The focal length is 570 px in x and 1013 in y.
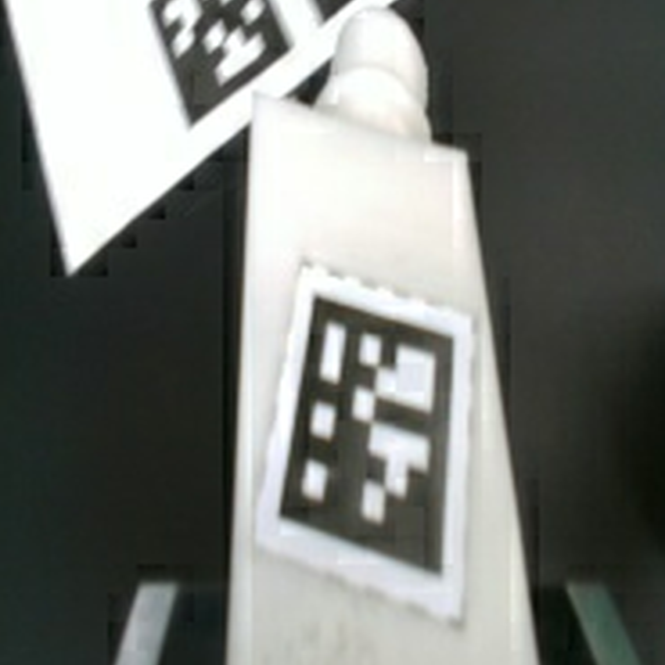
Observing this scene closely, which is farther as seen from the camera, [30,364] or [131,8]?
[131,8]

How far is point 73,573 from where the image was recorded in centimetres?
18.6

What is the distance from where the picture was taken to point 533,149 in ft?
0.72

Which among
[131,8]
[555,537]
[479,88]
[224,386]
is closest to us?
[555,537]

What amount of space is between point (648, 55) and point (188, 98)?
0.19 m

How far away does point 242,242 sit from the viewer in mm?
217

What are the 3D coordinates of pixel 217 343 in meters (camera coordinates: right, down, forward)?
(-0.042, 0.002, 0.206)

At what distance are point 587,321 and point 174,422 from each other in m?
0.14

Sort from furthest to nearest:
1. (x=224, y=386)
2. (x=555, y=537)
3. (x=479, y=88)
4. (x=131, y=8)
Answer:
1. (x=131, y=8)
2. (x=479, y=88)
3. (x=224, y=386)
4. (x=555, y=537)

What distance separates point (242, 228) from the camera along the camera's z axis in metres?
0.22

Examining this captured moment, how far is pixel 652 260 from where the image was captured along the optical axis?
7.96 inches

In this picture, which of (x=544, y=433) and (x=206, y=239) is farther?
(x=206, y=239)

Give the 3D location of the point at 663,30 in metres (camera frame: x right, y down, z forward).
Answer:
(0.137, -0.070, 0.232)

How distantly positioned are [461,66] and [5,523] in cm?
19.4

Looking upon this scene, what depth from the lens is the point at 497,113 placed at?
22.6 centimetres

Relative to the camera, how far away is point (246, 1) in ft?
0.83

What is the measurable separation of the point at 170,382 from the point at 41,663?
0.205 ft

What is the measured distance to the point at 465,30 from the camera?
0.786 ft

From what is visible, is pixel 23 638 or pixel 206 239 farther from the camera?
pixel 206 239

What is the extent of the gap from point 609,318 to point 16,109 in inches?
9.53

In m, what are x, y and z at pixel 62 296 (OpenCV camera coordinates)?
(-0.102, -0.008, 0.217)

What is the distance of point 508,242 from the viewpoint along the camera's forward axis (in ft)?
0.69

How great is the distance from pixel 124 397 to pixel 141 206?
47 mm
